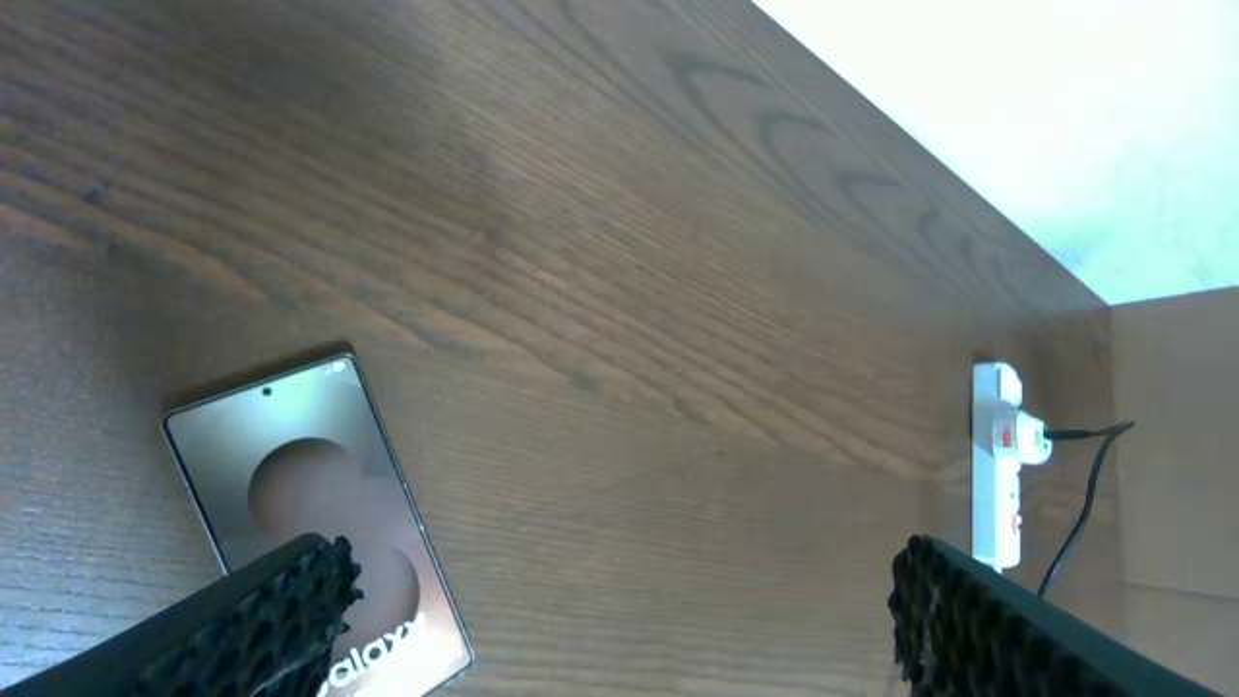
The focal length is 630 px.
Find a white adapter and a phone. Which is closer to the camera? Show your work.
White adapter: pixel (1013, 444), depth: about 61.3 cm
Phone: pixel (281, 446), depth: about 27.0 cm
Compare the depths: 27.0 < 61.3
Closer to the camera: phone
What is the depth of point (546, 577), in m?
0.345
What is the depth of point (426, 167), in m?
0.332
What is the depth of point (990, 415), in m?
0.654
